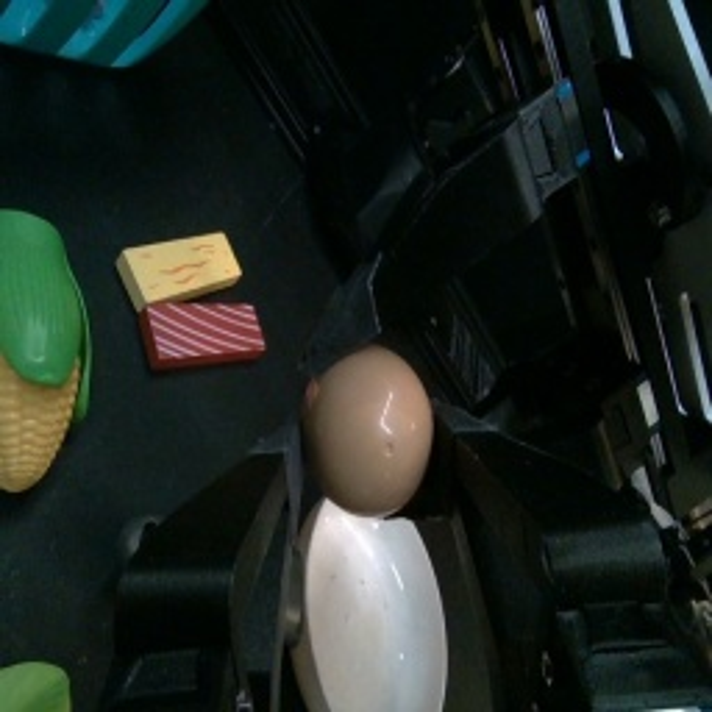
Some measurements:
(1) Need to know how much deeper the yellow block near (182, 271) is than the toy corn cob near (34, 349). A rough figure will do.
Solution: 10 centimeters.
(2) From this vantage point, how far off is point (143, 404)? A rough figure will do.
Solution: 22 centimeters.
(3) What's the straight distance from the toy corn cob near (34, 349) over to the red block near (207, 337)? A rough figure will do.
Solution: 10 centimeters.
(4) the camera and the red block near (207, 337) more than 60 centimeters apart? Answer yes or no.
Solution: No.
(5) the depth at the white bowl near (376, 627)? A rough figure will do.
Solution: 28 centimeters.
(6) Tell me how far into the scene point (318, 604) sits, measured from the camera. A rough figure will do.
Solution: 25 centimeters.
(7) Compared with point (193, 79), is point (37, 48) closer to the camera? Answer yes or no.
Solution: Yes.
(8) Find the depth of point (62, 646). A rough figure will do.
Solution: 16 centimeters.
